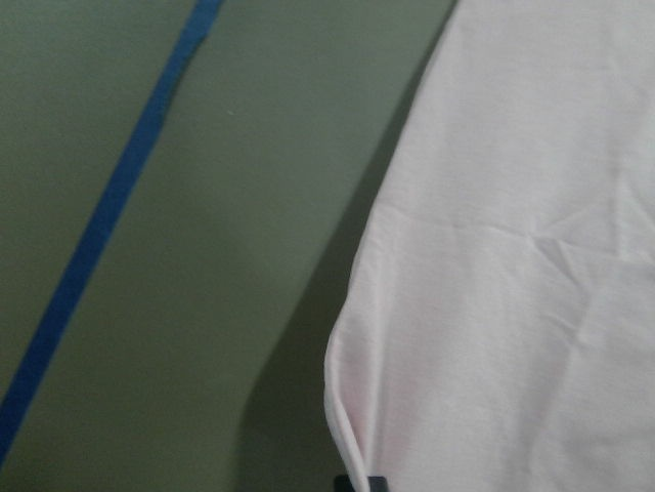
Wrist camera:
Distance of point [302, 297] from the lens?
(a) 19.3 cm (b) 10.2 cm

(a)

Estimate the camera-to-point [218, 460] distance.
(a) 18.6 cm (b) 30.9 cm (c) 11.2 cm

(a)

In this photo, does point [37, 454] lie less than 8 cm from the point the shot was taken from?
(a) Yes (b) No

(b)

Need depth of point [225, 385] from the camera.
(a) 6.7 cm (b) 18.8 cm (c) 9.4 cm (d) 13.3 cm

(b)

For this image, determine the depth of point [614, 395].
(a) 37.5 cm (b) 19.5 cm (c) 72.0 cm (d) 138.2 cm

(b)

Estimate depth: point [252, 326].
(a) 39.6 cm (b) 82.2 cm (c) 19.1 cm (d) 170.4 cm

(c)

